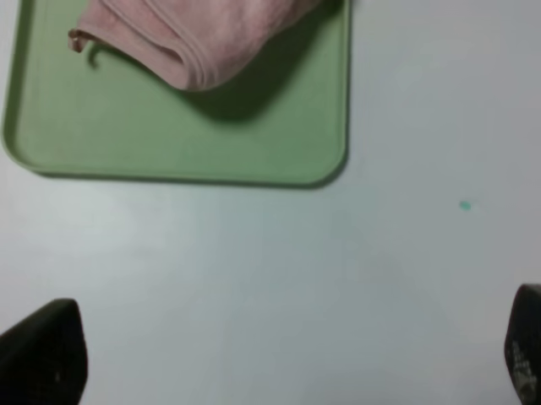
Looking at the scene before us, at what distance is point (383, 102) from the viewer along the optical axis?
41.4cm

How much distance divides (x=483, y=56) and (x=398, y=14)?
0.255 feet

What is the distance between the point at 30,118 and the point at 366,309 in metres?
0.298

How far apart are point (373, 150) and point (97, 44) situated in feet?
0.776

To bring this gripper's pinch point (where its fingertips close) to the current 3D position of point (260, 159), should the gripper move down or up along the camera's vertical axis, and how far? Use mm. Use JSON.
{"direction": "up", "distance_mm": 66}

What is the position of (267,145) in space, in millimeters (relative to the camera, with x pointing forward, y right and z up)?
(403, -6, 48)

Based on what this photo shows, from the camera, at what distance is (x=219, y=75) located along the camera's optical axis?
34.8cm

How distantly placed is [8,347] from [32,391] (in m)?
0.010

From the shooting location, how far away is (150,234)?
1.286 ft

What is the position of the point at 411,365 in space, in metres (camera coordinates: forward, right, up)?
(0.378, 0.100, -0.117)

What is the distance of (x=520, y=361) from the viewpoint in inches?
4.60

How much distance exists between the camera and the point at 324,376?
1.232 feet

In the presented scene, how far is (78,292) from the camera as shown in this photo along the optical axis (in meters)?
0.383

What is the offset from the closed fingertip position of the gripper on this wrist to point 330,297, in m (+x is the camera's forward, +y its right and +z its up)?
(0.262, 0.038, -0.039)

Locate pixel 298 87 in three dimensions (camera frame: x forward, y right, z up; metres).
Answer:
(0.412, 0.019, 0.095)

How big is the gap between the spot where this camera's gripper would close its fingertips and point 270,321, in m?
0.264

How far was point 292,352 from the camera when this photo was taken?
0.378m

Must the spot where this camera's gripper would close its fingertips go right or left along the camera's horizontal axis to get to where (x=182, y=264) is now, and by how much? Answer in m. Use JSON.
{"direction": "left", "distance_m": 0.073}

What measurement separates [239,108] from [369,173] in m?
0.115

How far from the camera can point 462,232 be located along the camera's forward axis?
396 millimetres

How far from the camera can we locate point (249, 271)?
15.29 inches
